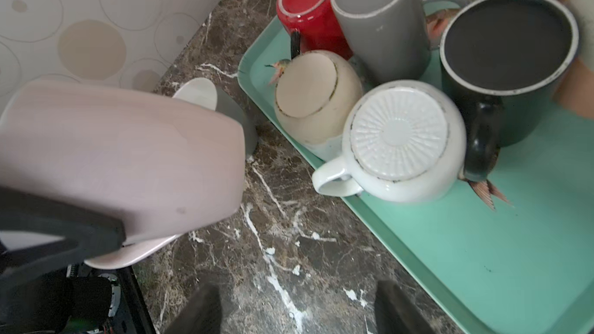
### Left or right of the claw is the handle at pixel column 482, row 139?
Right.

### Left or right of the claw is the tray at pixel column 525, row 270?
Right.

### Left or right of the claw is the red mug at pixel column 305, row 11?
Right.

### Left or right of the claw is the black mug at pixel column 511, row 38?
Right.

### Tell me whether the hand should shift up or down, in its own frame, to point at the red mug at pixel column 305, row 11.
Up.

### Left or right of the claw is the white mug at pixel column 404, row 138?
Right.

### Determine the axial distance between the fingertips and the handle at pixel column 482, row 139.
Roughly 4.5 inches.

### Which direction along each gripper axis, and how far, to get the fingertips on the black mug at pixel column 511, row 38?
Right 5.9 inches, up 2.0 inches, forward 5.6 inches.

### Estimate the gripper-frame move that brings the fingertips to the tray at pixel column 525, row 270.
Right 7.1 inches, down 4.2 inches, forward 3.7 inches.

